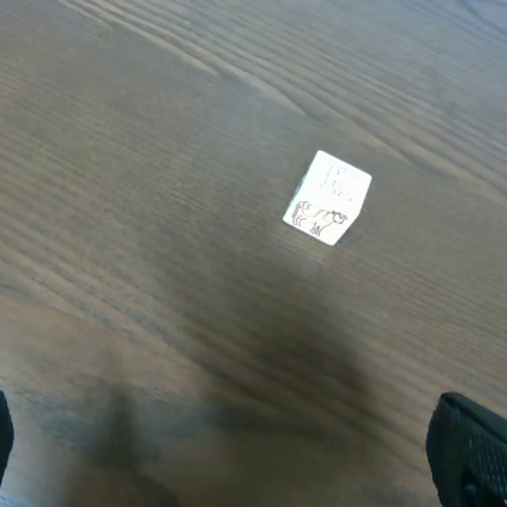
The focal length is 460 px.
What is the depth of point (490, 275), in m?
0.255
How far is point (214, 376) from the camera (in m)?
0.192
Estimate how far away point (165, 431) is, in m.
0.177
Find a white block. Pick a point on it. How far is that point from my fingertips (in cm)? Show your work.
Where the fingertips would meet: at (211, 416), depth ~ 9.5 cm
White block: at (330, 196), depth ~ 21.8 cm
Ahead = object depth - fingertip depth = 21.8 - 9.5 = 12.3 cm
Right of the fingertips ~ 5.5 cm
Down from the fingertips ~ -6.1 cm
Straight-line distance = sqrt(ahead**2 + right**2 + down**2) = sqrt(12.3**2 + 5.5**2 + (-6.1)**2) = 14.8 cm
